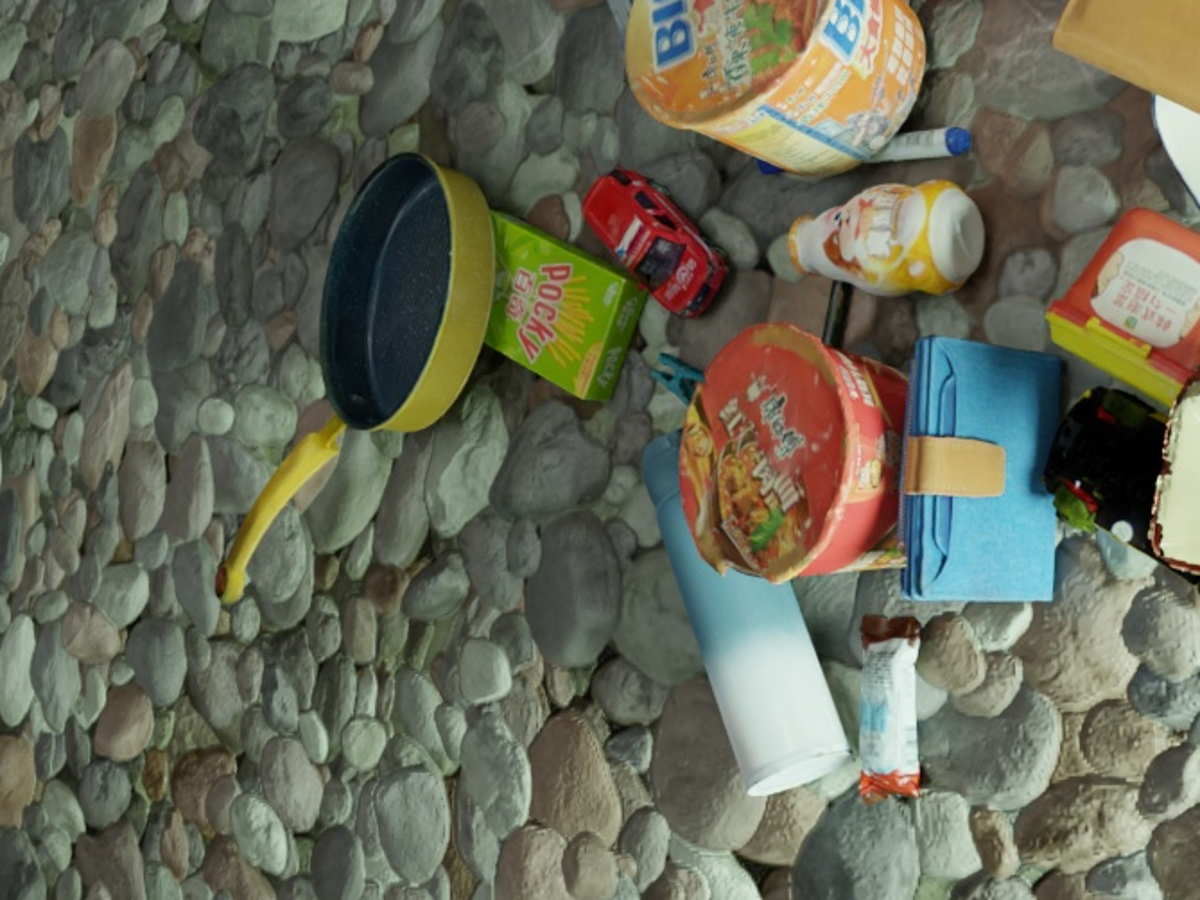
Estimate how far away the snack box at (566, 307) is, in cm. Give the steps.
Opposite edges: (492, 221), (648, 296)
Physical size ≈ 11.7 cm
Size in the image = sqrt((648 - 492)^2 + (296 - 221)^2) = 173 px
Focal length ≈ 1650 px
Depth = focal length * physical size / size in the image = 1650 * 11.7 / 173 = 111.6 cm
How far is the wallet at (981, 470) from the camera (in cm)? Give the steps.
Opposite edges: (985, 343), (976, 603)
Physical size ≈ 13.3 cm
Size in the image = sqrt((985 - 976)^2 + (603 - 343)^2) = 260 px
Depth = focal length * physical size / size in the image = 1650 * 13.3 / 260 = 84.4 cm
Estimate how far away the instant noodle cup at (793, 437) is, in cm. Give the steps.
Opposite edges: (776, 322), (776, 583)
Physical size ≈ 14.1 cm
Size in the image = 583 - 322 = 261 px
Depth = focal length * physical size / size in the image = 1650 * 14.1 / 261 = 89.1 cm
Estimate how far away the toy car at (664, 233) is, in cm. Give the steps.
Opposite edges: (594, 181), (714, 301)
Physical size ≈ 10.8 cm
Size in the image = sqrt((714 - 594)^2 + (301 - 181)^2) = 170 px
Depth = focal length * physical size / size in the image = 1650 * 10.8 / 170 = 104.8 cm
